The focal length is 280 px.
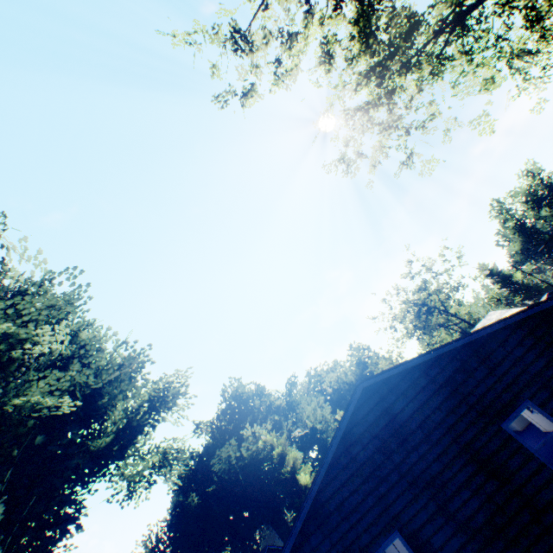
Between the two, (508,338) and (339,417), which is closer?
(508,338)

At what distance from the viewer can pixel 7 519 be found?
720 inches

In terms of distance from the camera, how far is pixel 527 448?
7117 millimetres

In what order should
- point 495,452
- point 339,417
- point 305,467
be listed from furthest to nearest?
point 339,417
point 305,467
point 495,452

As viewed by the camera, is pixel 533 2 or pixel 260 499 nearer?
pixel 533 2

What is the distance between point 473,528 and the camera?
22.6 ft

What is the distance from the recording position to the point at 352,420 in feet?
29.6

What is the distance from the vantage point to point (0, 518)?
1187 centimetres

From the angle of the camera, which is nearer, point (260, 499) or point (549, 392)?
point (549, 392)

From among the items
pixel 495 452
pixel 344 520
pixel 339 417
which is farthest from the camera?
pixel 339 417

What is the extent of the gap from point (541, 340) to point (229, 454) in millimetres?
42139

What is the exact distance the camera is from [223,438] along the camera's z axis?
4422 cm

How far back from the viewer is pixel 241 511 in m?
37.3

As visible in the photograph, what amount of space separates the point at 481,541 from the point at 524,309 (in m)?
6.01

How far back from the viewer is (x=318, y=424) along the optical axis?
42.4m

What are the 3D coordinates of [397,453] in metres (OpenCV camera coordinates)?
(3.57, 5.23, 8.18)

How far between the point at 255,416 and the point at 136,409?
2130 centimetres

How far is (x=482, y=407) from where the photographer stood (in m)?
7.84

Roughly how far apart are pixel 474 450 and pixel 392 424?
6.81 ft

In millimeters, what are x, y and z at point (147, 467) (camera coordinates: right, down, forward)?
(-12950, 19100, 27719)

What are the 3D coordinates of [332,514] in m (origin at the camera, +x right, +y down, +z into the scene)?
(1.65, 7.04, 8.18)

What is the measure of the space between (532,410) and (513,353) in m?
9.46

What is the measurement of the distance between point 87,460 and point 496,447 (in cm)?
2600
